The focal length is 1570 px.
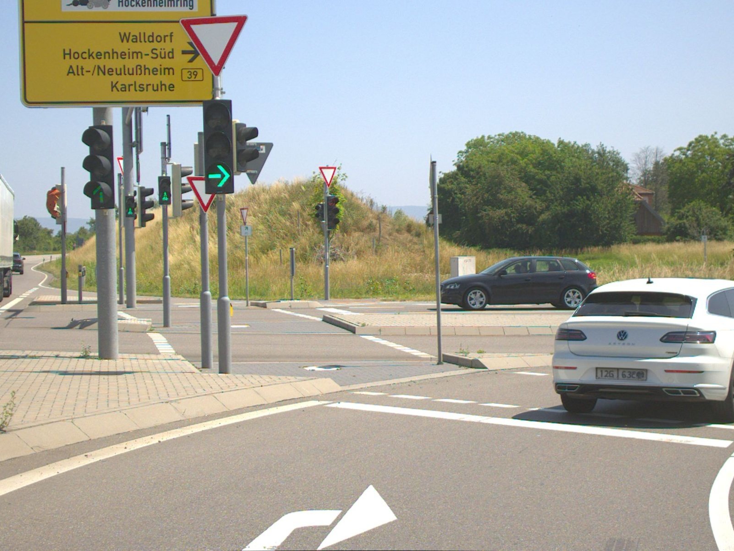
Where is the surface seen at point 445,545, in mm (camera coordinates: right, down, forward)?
(423, 1441, 8476)

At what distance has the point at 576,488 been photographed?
10.8 metres

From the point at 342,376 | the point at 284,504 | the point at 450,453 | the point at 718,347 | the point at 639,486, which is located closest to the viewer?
the point at 284,504

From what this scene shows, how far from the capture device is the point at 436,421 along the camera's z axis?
15.3m

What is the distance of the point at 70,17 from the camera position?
2119cm

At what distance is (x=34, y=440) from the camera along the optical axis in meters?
12.2

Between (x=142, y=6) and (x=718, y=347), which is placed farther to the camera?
(x=142, y=6)

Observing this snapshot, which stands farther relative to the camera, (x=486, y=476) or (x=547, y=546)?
(x=486, y=476)

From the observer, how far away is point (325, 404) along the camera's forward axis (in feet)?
55.3

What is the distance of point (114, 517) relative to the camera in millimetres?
9314

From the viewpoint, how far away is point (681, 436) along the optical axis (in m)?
14.4

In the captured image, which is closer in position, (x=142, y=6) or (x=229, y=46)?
(x=229, y=46)

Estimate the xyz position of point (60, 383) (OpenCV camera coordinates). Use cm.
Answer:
(-329, 115, 1681)

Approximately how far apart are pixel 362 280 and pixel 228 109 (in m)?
35.5

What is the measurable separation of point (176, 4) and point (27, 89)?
2326mm

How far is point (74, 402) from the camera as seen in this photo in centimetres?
1469

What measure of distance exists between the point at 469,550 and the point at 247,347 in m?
18.6

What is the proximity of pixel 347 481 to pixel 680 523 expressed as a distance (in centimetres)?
255

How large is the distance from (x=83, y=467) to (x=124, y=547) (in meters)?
3.22

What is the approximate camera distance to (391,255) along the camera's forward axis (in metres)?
66.7

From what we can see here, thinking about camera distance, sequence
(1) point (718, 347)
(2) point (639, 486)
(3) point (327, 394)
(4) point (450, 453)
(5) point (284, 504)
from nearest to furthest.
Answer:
(5) point (284, 504) < (2) point (639, 486) < (4) point (450, 453) < (1) point (718, 347) < (3) point (327, 394)

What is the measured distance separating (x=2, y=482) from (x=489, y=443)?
451cm

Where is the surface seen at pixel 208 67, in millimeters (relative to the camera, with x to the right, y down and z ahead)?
(-2176, -2836, 21516)
